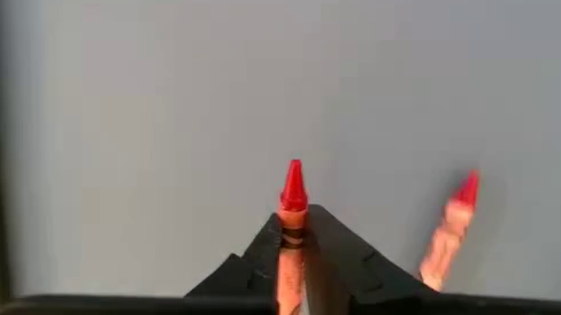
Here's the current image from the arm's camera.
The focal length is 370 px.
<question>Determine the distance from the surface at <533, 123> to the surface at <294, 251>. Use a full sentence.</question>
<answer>The surface at <294, 251> lies at a distance from the surface at <533, 123> of about 10 centimetres.</answer>
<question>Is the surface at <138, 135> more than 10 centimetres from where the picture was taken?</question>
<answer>yep</answer>
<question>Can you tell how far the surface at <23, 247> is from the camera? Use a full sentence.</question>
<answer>The surface at <23, 247> sits 22 centimetres from the camera.</answer>
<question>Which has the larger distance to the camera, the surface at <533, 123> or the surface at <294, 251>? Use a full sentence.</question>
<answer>Of the pair the surface at <533, 123> and the surface at <294, 251>, the one farther out is the surface at <533, 123>.</answer>
